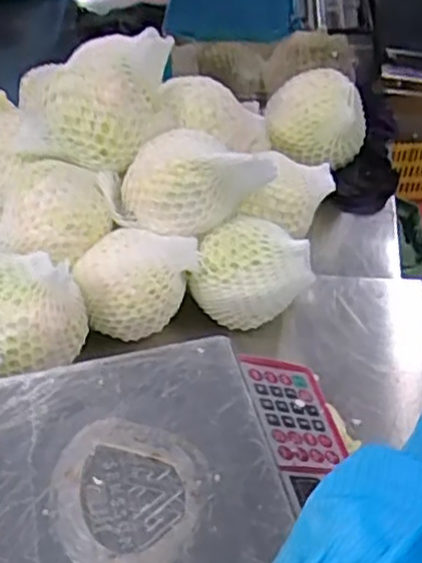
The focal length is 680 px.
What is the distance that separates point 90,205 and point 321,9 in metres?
0.534

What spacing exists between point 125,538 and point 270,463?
0.125 meters

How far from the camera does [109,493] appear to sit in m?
0.488

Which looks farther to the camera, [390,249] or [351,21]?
[351,21]

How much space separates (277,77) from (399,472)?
0.876 metres

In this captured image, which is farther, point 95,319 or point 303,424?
point 95,319

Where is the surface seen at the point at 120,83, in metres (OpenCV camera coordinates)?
(-0.094, -0.201, 0.737)

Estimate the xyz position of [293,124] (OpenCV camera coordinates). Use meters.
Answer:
(0.111, -0.209, 0.972)

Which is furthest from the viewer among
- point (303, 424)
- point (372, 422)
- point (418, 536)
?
point (372, 422)

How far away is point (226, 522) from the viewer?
1.540 ft

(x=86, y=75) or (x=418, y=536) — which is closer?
(x=418, y=536)

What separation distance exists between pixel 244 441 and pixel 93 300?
9.98 inches

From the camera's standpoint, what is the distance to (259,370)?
0.642 metres

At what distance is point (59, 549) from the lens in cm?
45.5

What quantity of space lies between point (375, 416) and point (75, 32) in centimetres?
107.6

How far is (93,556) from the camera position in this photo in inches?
17.75

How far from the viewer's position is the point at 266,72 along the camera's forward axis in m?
1.090

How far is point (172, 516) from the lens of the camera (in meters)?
0.475

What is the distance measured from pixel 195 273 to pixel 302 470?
0.845 ft

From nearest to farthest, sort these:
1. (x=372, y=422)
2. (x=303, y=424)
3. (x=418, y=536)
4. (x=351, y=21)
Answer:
(x=418, y=536)
(x=303, y=424)
(x=372, y=422)
(x=351, y=21)

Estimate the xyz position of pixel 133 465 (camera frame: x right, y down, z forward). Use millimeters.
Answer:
(-60, 142, 509)

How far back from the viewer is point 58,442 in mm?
527

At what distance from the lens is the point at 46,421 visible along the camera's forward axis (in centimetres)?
54.1
